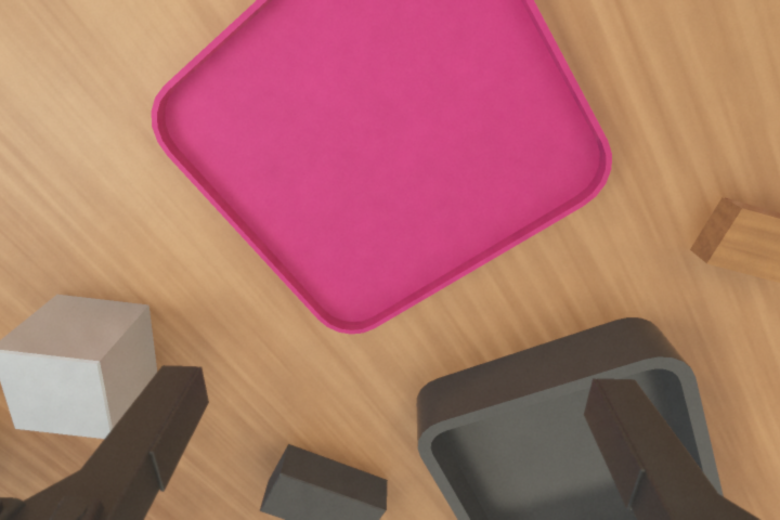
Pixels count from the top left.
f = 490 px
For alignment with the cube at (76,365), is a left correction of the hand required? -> Yes
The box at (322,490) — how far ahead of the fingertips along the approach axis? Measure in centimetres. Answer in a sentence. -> The box at (322,490) lies ahead of the gripper tips, along the gripper axis, by 11.1cm.
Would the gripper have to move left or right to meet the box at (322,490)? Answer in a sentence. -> Horizontally, the box at (322,490) is offset from the gripper to the left.
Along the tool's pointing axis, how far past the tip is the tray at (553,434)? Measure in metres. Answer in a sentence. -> Along the gripper's pointing direction, the tray at (553,434) lies ahead of the fingertips by 0.132m.
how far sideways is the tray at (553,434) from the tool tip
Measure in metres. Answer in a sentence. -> The sideways correction needed to align the end effector with the tray at (553,434) is 0.099m to the right.
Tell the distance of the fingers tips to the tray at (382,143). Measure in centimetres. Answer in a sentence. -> The gap between the jaw tips and the tray at (382,143) is about 13.5cm.
